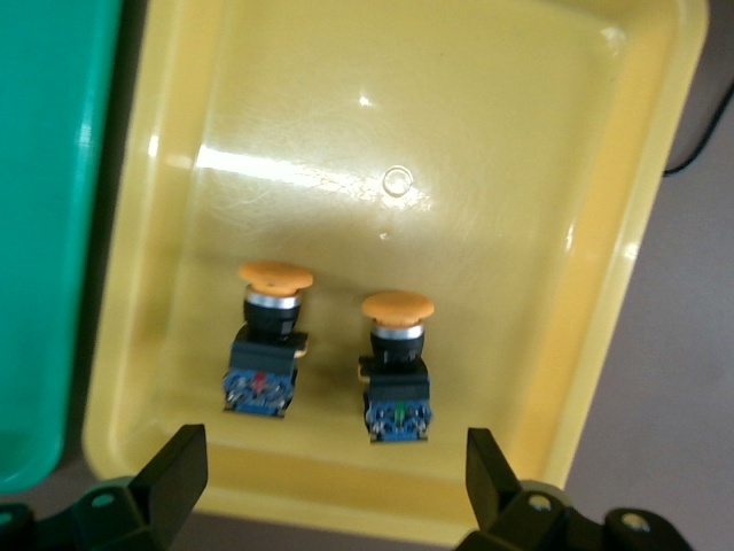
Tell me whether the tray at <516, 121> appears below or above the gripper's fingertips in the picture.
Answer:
above
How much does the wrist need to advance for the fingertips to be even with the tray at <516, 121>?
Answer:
101 millimeters
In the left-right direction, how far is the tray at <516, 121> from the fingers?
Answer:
94 millimeters to the right
